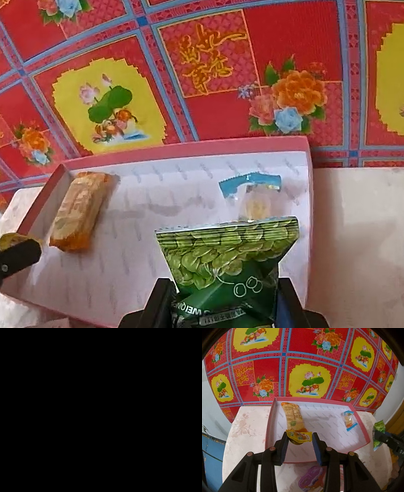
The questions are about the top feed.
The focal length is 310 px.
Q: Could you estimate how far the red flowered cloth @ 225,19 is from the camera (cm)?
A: 20.5
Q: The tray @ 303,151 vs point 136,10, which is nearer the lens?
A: point 136,10
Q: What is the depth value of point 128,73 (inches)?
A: 10.0
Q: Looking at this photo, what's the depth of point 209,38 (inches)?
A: 8.6
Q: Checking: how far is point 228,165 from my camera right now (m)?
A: 0.291
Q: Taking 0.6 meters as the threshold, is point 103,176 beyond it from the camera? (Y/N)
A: N
